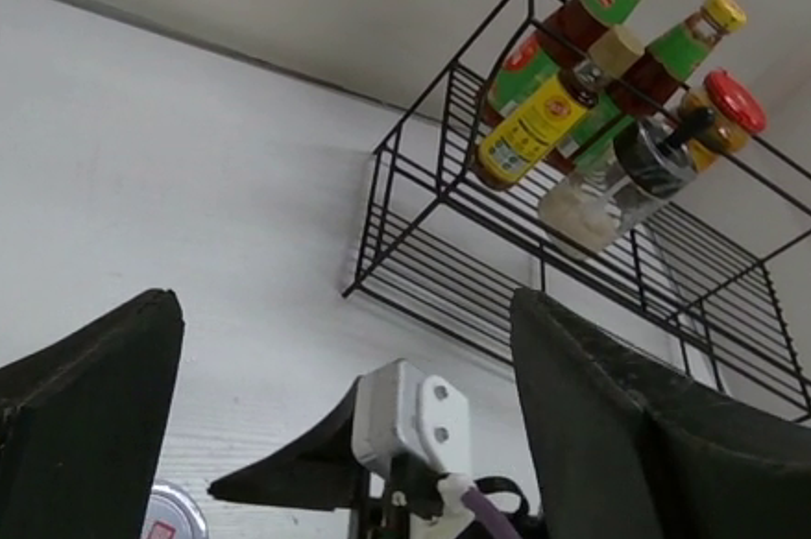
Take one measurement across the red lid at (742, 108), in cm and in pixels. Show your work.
True size ≈ 6.6 cm
Endpoints: (708, 74), (764, 130)
Size in the image = √((764 − 708)² + (130 − 74)²) = 79 px
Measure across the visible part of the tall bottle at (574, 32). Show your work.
True size ≈ 4.0 cm
Endpoints: (554, 11), (588, 47)
Size in the image = √((588 − 554)² + (47 − 11)²) = 50 px
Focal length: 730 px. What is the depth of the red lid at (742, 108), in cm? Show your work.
Depth = focal length × true size / size in the image = 730 × 6.6 / 79 = 61.0 cm
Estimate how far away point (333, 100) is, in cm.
76.7
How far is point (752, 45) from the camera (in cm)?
88.3
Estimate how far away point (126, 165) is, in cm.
56.9
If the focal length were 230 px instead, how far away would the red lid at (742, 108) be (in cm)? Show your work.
Depth = focal length × true size / size in the image = 230 × 6.6 / 79 = 19.2 cm
